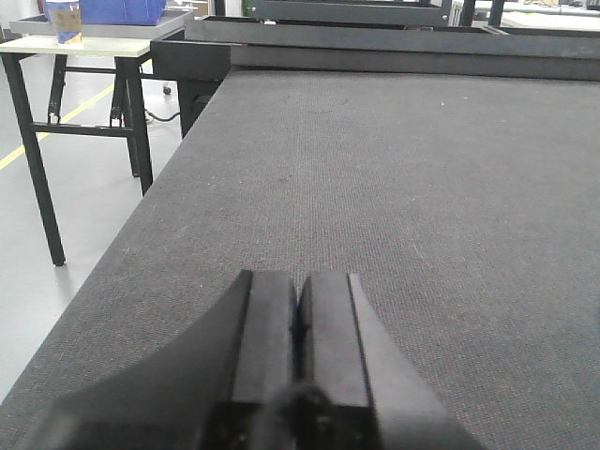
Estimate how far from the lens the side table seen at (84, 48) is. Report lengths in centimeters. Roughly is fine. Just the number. 124
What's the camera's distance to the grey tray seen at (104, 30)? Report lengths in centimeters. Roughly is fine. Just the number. 136
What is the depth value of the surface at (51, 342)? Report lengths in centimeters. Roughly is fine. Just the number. 28
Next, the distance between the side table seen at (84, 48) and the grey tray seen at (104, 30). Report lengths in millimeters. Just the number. 143
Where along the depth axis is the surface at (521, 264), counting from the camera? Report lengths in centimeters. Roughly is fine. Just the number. 36
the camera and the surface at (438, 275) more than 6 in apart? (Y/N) Y
